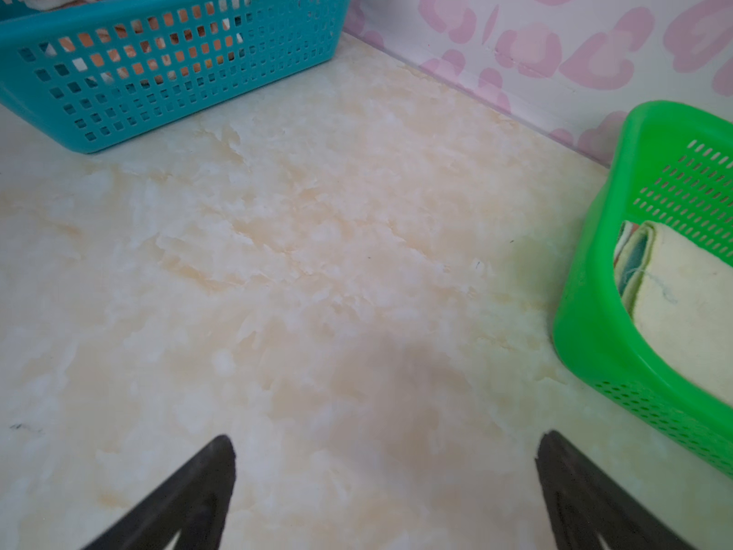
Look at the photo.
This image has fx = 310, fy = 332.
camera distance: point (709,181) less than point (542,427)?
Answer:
No
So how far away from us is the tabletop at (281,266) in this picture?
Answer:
0.254 m
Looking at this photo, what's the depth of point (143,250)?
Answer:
0.247 m
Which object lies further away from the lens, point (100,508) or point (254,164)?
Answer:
Point (254,164)
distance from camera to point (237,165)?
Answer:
0.292 m
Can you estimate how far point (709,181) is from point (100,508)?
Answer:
0.519 m
